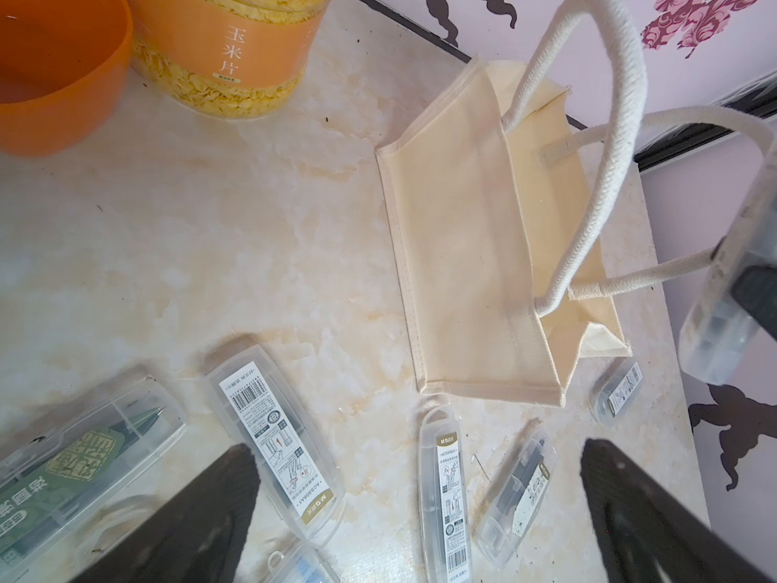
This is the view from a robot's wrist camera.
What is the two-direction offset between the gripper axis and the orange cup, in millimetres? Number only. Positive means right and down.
-256, -111
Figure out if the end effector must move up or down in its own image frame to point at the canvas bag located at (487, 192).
up
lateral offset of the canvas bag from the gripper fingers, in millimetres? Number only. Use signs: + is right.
54
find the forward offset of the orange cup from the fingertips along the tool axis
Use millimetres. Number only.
203
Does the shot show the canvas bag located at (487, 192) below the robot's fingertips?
no
